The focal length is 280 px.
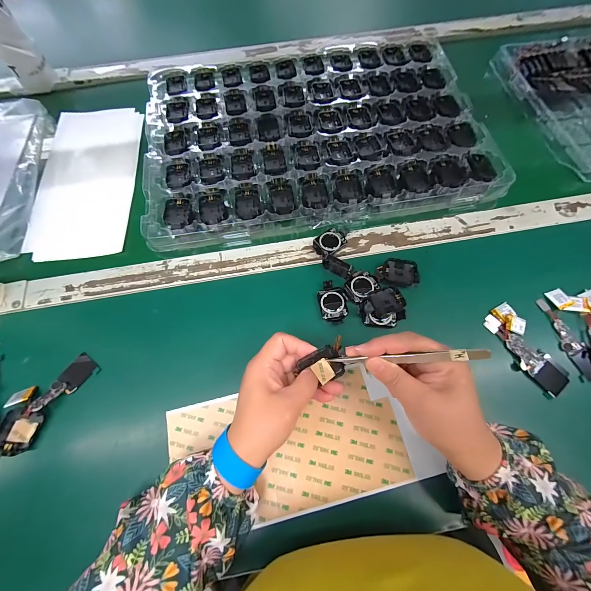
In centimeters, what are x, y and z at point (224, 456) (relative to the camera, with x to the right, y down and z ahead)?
(-5.9, 13.4, 23.0)

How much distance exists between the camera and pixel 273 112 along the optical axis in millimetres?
430

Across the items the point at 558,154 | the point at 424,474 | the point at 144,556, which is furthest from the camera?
the point at 558,154

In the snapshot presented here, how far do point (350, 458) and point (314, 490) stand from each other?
47 mm

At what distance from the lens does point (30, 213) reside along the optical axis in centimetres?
40.2

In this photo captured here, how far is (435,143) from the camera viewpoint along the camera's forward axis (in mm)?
401

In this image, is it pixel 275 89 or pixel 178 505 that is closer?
pixel 178 505

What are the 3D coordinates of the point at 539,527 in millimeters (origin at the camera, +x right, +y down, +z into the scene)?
(185, 176, 209)

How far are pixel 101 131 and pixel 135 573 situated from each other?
23.24 inches

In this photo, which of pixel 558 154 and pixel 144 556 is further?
pixel 558 154

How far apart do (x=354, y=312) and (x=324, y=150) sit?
244 millimetres

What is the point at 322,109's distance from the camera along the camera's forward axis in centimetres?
43.1

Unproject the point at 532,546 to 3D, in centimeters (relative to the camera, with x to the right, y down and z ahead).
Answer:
(18.5, 19.7, 21.6)

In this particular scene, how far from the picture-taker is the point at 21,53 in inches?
17.69

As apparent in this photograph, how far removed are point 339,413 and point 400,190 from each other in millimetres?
295

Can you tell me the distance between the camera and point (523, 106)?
0.476 m

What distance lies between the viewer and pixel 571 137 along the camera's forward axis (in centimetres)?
44.5

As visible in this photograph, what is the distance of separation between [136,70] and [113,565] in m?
0.719

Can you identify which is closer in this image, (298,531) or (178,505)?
(178,505)

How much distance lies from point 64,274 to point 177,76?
36.9cm

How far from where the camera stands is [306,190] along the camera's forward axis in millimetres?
376

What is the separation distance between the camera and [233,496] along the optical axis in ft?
0.734

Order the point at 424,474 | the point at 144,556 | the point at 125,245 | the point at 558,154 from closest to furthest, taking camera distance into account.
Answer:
the point at 144,556
the point at 424,474
the point at 125,245
the point at 558,154
